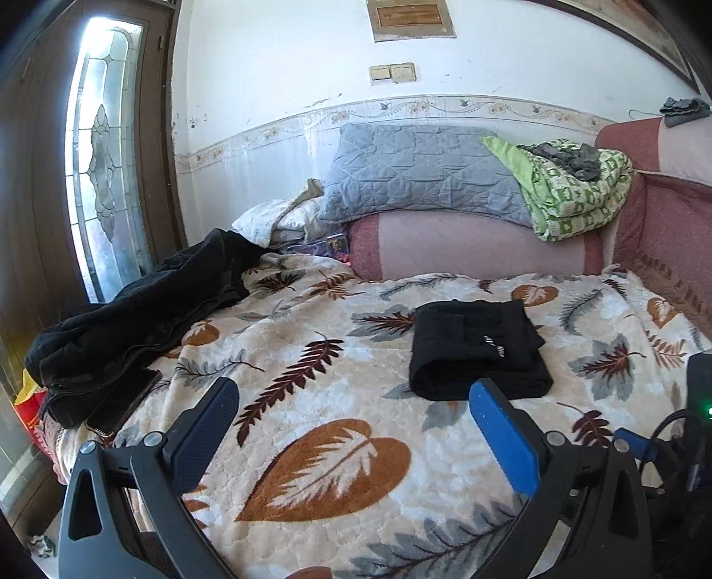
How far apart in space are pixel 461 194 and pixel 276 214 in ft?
1.733

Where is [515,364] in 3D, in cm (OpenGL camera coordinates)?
(19.3, -7.9, -27.9)

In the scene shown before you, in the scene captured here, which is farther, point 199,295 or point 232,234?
point 232,234

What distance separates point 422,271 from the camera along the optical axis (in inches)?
27.69

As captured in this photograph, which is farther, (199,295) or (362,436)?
(199,295)

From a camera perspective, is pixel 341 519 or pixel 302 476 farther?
pixel 302 476

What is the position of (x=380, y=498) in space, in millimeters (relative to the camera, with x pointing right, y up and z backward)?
(21, -164, -180)

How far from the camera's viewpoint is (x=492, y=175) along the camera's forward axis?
23.40 inches

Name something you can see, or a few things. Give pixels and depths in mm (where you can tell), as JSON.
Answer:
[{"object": "pink bolster", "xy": [481, 245], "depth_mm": 651}, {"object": "glass-panelled door", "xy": [107, 156]}, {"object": "grey pillow", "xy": [418, 169], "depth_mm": 650}, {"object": "leaf-patterned blanket", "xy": [338, 446], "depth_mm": 239}, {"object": "green quilt", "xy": [574, 187], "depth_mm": 465}]

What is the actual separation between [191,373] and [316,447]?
9.29 inches

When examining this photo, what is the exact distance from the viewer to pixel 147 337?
407 millimetres

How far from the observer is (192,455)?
6.4 centimetres

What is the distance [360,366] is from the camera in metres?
0.363

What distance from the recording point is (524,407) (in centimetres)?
24.8

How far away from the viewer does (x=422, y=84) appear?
2.446ft

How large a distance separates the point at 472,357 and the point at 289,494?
0.231 metres

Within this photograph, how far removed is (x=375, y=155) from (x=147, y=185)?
3.172 feet

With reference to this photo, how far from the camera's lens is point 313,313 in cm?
51.6
